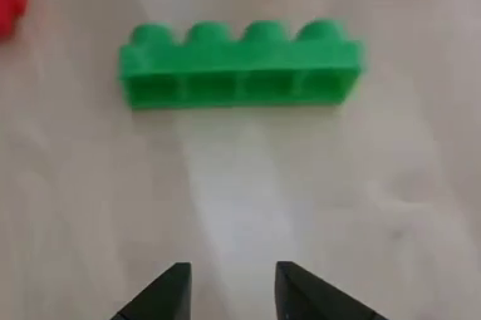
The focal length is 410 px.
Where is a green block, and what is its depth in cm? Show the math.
Pixel: (265, 69)
Edge pixels: (119, 66), (362, 60)
Size in pixels = sqrt((362 - 119)**2 + (66 - 60)**2) = 243 px
Real size ~ 12.5 cm
Distance from the camera = focal length * real size / size in pixels = 410 * 12.5 / 243 = 21.1 cm
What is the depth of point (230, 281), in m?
0.22
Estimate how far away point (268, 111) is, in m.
0.23
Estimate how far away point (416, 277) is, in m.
0.22
